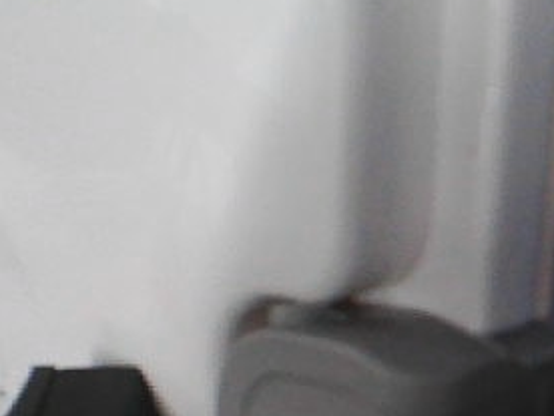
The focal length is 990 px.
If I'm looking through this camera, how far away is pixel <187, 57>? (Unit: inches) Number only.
3.8

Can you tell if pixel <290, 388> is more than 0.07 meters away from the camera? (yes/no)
Yes

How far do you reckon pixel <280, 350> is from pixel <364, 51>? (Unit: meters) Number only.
0.028

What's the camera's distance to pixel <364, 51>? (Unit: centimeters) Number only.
8.1

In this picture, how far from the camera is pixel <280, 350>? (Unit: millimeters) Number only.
89

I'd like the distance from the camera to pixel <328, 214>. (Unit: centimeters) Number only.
8.8

